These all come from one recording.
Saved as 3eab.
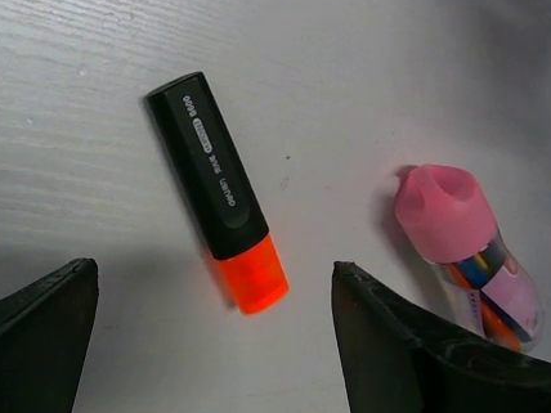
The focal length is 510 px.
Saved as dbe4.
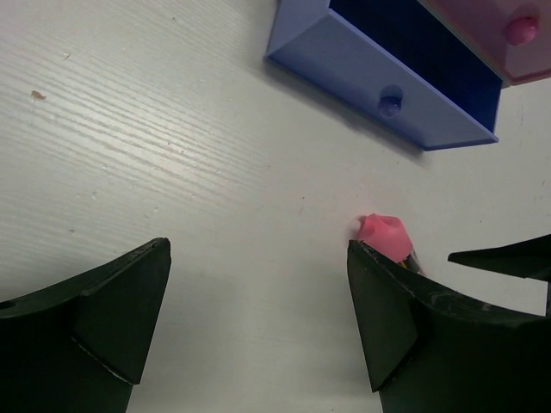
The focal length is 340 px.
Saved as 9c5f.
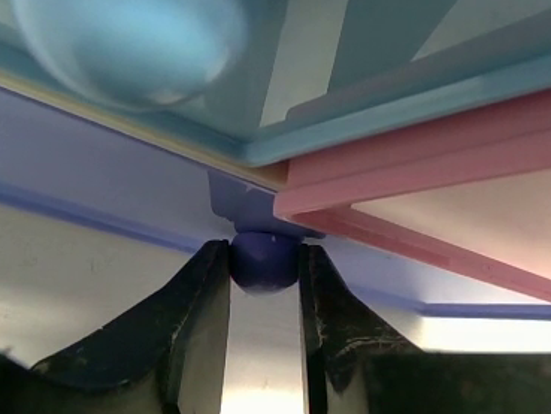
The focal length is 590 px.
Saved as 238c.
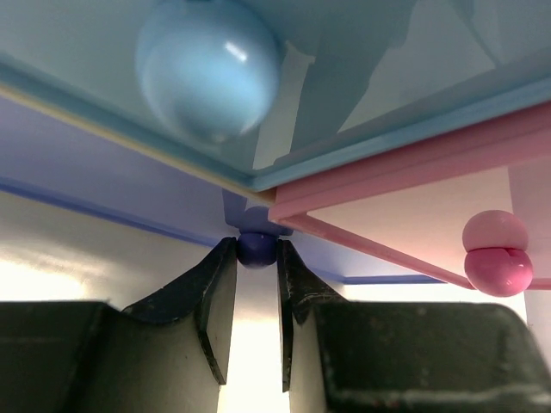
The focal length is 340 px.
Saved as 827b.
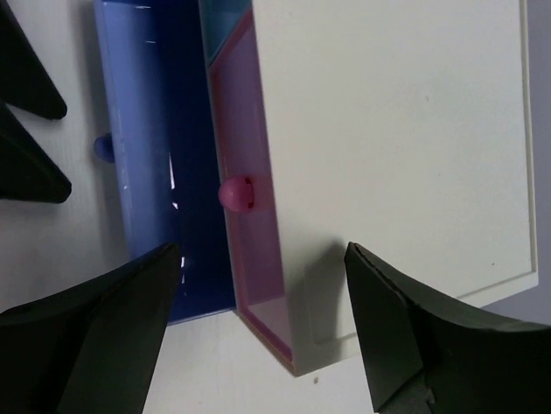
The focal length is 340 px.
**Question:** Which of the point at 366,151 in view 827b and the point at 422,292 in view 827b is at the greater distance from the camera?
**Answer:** The point at 366,151 in view 827b.

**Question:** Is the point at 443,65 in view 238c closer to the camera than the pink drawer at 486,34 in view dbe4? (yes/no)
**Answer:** Yes.

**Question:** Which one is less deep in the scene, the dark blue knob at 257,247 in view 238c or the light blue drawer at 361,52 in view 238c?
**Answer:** The light blue drawer.

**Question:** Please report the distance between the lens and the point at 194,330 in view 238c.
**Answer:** Approximately 0.077 m.

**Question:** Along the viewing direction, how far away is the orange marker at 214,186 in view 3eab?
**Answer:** Approximately 0.197 m.

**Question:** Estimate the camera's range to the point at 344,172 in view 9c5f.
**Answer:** Approximately 0.096 m.

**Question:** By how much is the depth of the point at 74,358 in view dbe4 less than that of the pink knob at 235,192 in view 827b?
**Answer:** 0.087 m.

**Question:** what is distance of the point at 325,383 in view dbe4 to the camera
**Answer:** Approximately 0.310 m.

